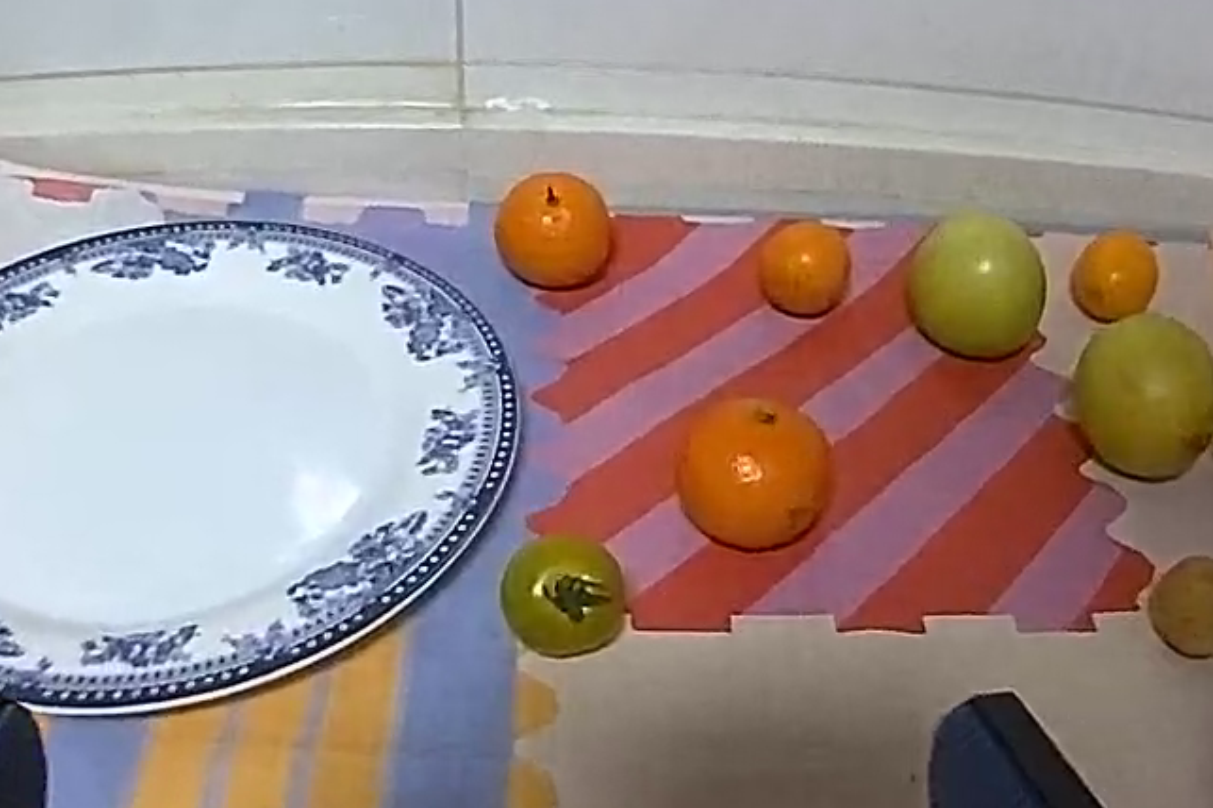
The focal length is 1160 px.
To reach the plate seen at x=159, y=467 from the image centre, should the gripper move away from or towards the image's right edge? Return JSON.
=> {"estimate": "away from"}
Which way should the wrist camera pan, left or right, to push the plate seen at x=159, y=467 out of the image soonest? Return JSON.
=> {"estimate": "right"}
